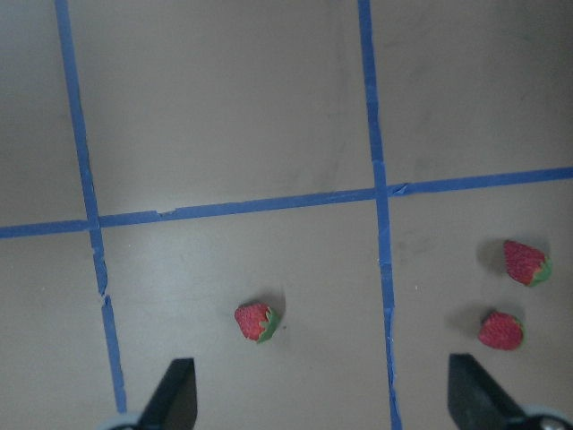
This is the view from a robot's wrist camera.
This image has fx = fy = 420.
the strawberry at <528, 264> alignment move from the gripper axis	right by 177 mm, then up by 2 mm
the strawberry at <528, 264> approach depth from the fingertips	172 mm
